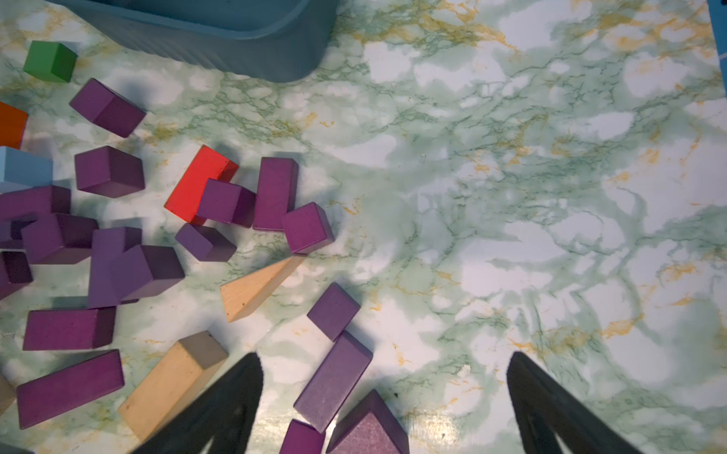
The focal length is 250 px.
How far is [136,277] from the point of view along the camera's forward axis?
18.9 cm

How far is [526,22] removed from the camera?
251 millimetres

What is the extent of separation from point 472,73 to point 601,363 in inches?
10.19

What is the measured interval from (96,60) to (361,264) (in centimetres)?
32.5

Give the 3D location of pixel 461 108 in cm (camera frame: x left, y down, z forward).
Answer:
(-7.8, -9.9, 23.8)

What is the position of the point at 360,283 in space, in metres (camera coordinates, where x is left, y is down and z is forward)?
(0.014, 0.049, 0.215)

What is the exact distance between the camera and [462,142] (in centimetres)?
23.3

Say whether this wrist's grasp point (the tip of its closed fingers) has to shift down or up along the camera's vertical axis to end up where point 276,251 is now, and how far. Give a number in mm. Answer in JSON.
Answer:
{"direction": "up", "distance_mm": 27}

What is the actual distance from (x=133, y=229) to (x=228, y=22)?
0.203m

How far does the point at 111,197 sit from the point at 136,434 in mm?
183

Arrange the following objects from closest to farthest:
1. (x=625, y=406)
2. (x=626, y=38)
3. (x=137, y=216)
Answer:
(x=625, y=406) < (x=137, y=216) < (x=626, y=38)

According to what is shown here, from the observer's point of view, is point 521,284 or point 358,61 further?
point 358,61

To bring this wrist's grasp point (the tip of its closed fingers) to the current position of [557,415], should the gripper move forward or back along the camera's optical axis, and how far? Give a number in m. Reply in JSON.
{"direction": "back", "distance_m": 0.030}

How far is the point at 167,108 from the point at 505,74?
12.78 inches

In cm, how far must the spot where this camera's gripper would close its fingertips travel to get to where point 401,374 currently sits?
12.9

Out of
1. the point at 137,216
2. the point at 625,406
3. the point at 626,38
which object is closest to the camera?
the point at 625,406

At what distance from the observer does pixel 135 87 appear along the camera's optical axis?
0.247 meters

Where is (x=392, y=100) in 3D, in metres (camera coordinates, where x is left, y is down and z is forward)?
(-0.014, -0.107, 0.240)

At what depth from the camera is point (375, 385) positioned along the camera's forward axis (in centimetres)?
20.4

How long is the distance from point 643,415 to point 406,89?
31.8cm

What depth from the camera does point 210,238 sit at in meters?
0.197

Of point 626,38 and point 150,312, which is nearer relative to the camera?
point 150,312

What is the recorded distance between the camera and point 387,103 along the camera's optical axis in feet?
0.784

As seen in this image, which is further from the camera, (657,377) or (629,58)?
(629,58)

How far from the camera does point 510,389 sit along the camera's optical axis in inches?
3.50

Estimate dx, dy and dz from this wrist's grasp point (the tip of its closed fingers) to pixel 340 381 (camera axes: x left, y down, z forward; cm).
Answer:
(2.8, 6.1, 9.6)

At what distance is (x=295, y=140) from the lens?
9.26 inches
